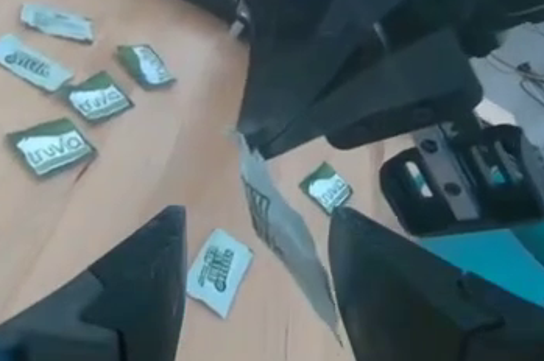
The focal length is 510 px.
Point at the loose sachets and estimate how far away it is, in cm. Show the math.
Position in the image: (49, 147)
Edge pixels: (19, 158), (82, 136)
Size in the image = sqrt((82 - 19)**2 + (158 - 136)**2) = 67 px
Physical size ~ 4.7 cm
Depth = focal length * physical size / size in the image = 510 * 4.7 / 67 = 35.8 cm
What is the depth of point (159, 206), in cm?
34.9
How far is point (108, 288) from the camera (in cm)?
6.9
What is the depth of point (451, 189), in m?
0.20
